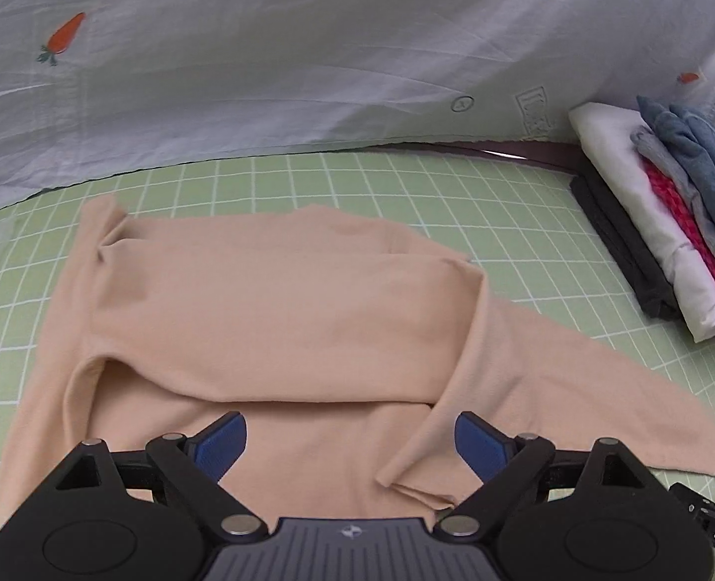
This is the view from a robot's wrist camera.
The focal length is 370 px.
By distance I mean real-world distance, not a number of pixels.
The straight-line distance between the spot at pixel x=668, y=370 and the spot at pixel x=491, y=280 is 23.1 centimeters.
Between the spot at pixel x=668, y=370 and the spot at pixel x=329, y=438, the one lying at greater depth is the spot at pixel x=668, y=370.
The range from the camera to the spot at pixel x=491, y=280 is 31.1 centimeters.
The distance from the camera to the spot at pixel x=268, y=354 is 21.4 centimeters.
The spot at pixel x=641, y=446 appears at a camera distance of 22.4 centimeters.
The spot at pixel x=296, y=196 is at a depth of 34.3 centimeters.
